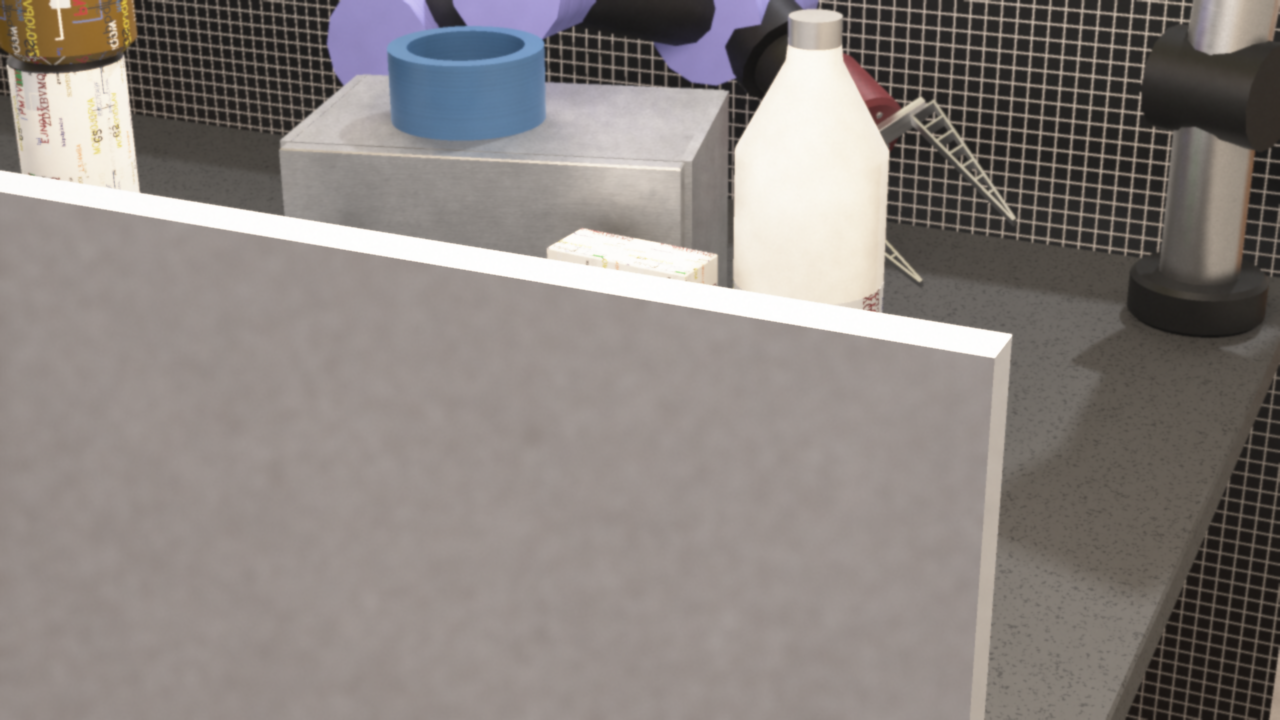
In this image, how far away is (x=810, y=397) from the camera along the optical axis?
0.653m

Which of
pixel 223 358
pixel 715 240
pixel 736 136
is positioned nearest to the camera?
pixel 223 358

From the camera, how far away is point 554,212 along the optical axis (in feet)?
4.020

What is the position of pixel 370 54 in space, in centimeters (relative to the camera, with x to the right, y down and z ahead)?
(-20.2, -22.9, 149.6)

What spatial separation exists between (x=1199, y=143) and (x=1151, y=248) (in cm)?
31.8

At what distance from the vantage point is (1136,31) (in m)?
1.690

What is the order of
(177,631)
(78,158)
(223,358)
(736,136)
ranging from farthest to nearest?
(736,136), (78,158), (177,631), (223,358)

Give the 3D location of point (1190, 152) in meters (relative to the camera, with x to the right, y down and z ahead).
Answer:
(0.401, -0.151, 1.453)

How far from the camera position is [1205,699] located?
1.895m

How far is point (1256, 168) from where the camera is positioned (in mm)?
1689

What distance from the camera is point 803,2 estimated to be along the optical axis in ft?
5.067

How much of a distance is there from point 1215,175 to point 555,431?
0.886 metres

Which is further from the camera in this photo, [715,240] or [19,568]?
[715,240]

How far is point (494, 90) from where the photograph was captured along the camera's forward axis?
4.088 ft

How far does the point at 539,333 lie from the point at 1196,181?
89.3 centimetres

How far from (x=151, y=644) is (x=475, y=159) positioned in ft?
1.539

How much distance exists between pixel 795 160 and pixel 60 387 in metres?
0.458

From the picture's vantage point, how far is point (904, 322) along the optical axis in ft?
2.119

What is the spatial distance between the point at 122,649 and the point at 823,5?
44.30 inches

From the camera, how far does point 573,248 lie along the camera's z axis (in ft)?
3.840

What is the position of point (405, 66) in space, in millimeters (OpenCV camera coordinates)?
(-147, -184, 1250)

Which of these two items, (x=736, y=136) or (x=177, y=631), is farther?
(x=736, y=136)
